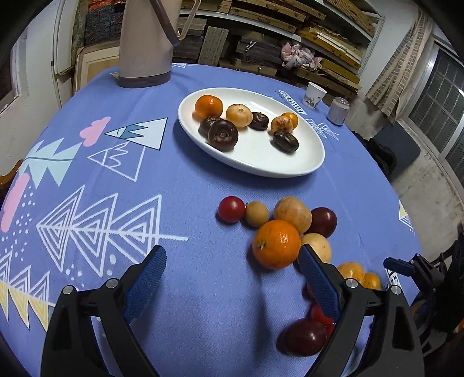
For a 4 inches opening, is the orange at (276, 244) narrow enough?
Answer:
Yes
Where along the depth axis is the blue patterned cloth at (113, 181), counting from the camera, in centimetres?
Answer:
It's 18.0 centimetres away.
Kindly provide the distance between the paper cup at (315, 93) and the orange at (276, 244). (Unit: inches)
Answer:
They're about 22.2 inches apart.
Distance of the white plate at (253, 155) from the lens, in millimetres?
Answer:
259 millimetres.
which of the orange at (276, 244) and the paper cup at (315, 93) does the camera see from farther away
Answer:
The paper cup is further.
